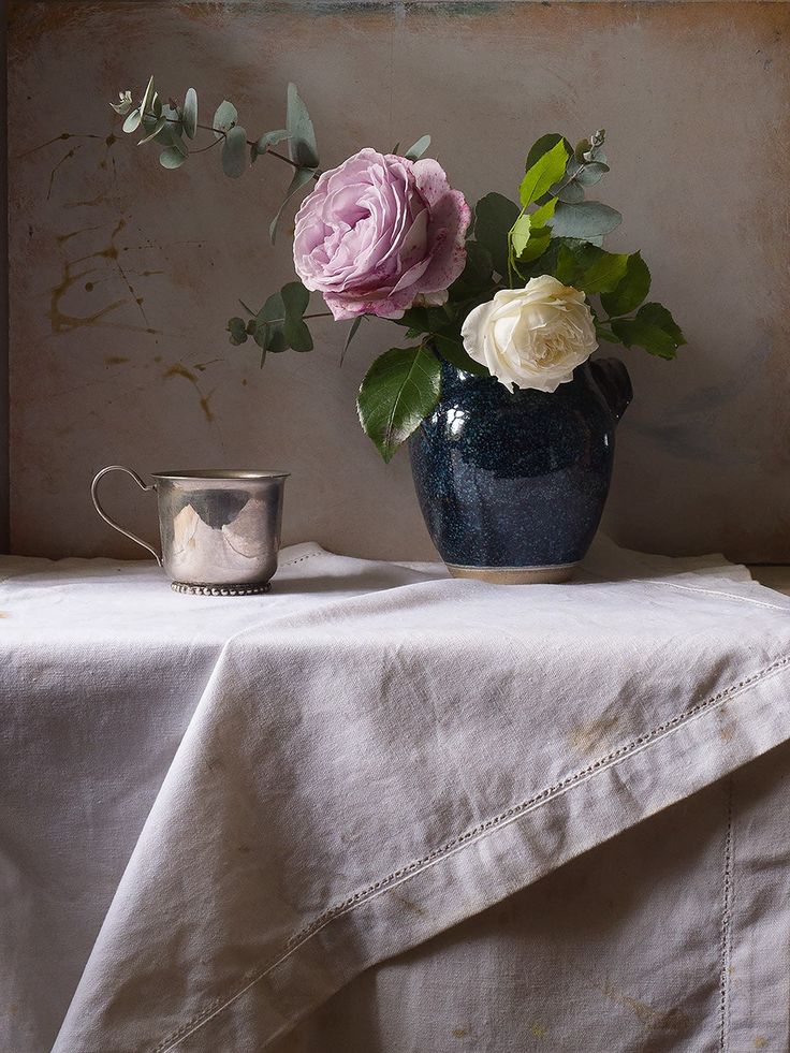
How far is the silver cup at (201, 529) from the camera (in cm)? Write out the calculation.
Edge pixels: (92, 503), (283, 512)
Physical span ≈ 15.4 cm
Span in pixels = √((283 − 92)² + (512 − 503)²) = 191 px
Focal length ≈ 1000 px
Distance from the camera = focal length × physical span / span in pixels = 1000 × 15.4 / 191 = 80.6 cm
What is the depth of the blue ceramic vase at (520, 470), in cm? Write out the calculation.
Edge pixels: (495, 379), (495, 583)
Physical span ≈ 16.8 cm
Span in pixels = 583 − 379 = 204 px
Distance from the camera = focal length × physical span / span in pixels = 1000 × 16.8 / 204 = 82.4 cm
